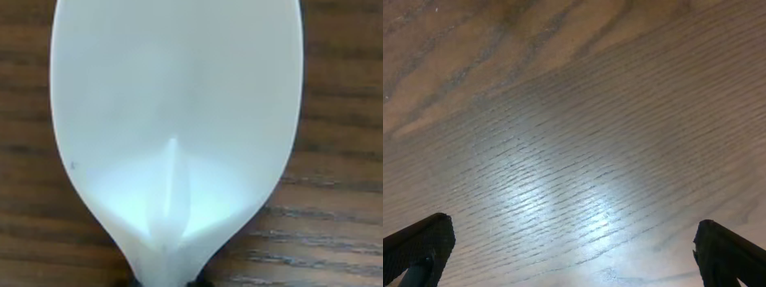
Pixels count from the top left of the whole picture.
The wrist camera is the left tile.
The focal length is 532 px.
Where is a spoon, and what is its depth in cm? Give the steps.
Position in the image: (176, 54)
Endpoints: (54, 122), (297, 122)
Span in pixels = 297 - 54 = 243 px
Real span: about 4.0 cm
Depth = focal length * real span / span in pixels = 532 * 4.0 / 243 = 8.8 cm
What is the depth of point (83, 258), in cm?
9.8
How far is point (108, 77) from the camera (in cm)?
8.6
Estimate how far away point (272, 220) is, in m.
0.096
